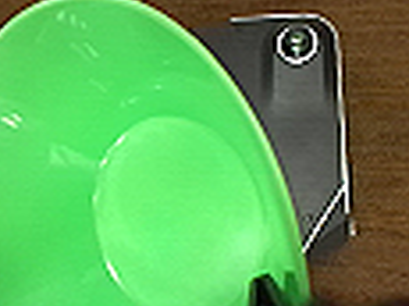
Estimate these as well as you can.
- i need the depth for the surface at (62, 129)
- About 187 millimetres.
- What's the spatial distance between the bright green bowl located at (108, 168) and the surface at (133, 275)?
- 61 millimetres or so.
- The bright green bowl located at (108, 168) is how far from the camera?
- Estimated at 189 millimetres.
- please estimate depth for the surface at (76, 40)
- 165 millimetres, roughly.
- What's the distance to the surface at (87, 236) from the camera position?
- Its depth is about 191 millimetres.
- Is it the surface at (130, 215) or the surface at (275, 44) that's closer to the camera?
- I'd say the surface at (130, 215).
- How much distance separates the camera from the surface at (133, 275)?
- 181 millimetres, roughly.
